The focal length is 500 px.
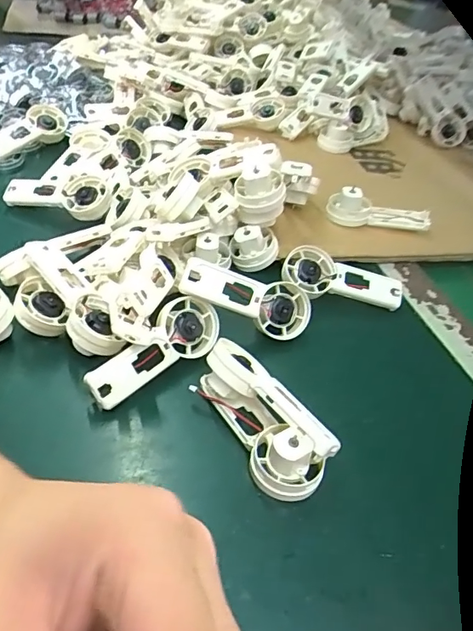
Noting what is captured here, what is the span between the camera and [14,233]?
0.437 metres

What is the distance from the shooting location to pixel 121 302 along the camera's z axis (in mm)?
311

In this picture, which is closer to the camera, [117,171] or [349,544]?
[349,544]

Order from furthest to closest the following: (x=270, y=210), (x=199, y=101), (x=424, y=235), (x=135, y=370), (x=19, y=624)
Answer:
(x=199, y=101), (x=424, y=235), (x=270, y=210), (x=135, y=370), (x=19, y=624)

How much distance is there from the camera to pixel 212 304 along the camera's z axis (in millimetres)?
335

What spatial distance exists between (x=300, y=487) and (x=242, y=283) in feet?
0.452

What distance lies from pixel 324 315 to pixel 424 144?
0.379 meters

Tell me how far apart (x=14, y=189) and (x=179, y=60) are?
37.2cm

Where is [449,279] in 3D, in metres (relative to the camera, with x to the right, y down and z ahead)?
(0.203, -0.034, 0.478)

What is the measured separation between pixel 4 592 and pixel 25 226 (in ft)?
1.258

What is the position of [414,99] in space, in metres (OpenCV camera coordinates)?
(0.232, -0.282, 0.653)

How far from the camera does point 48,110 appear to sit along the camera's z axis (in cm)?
54.4

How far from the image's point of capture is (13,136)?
0.516 metres

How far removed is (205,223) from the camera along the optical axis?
39.2 centimetres

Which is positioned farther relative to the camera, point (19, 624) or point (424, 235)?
point (424, 235)

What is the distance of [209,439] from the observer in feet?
0.968

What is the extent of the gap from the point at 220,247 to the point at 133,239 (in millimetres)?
78

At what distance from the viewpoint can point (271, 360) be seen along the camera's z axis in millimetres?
328

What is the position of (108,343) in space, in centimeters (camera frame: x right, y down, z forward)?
(-7.8, 1.7, 30.6)

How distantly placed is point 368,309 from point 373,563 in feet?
0.639

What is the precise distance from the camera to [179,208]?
0.380 metres

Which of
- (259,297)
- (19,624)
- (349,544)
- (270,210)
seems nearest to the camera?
(19,624)

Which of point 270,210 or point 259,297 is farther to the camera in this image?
point 270,210
